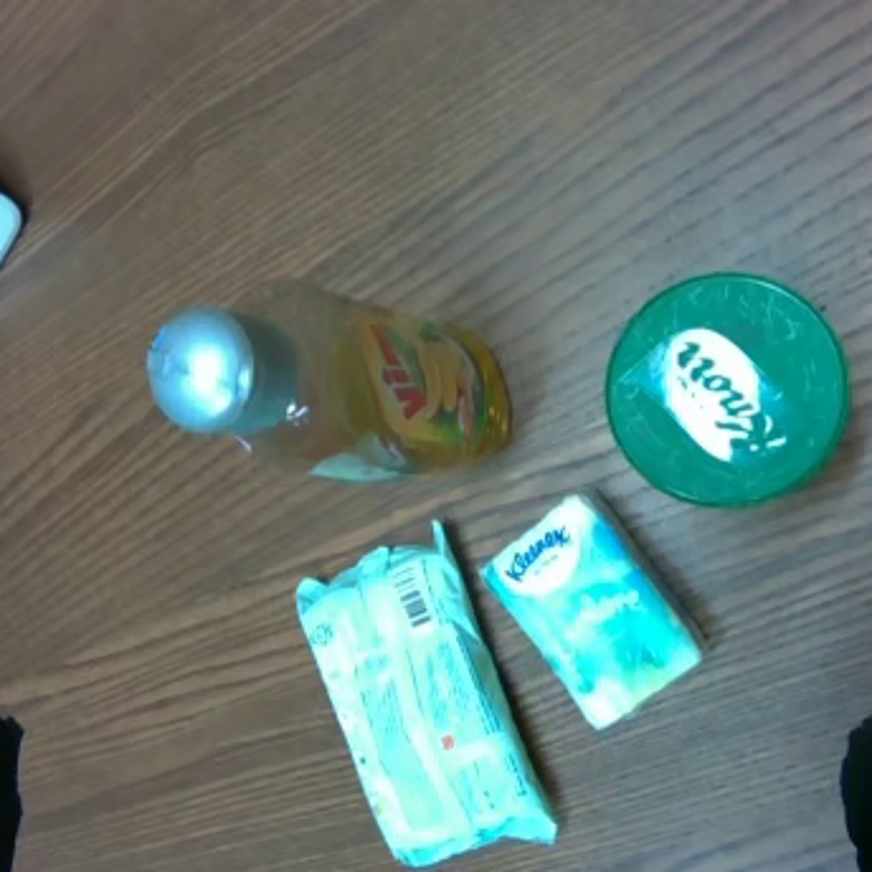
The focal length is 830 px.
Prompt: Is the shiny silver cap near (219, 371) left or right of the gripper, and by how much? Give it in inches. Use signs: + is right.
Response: -2.2

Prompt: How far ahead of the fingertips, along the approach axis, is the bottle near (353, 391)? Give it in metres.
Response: 0.145

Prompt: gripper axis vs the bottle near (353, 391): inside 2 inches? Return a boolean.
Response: true

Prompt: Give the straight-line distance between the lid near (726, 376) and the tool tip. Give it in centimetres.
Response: 15.8

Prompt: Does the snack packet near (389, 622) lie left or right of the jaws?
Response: left

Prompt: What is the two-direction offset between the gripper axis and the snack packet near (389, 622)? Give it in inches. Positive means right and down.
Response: [-1.1, 5.2]

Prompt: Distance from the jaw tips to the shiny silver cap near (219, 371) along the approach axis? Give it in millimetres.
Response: 114

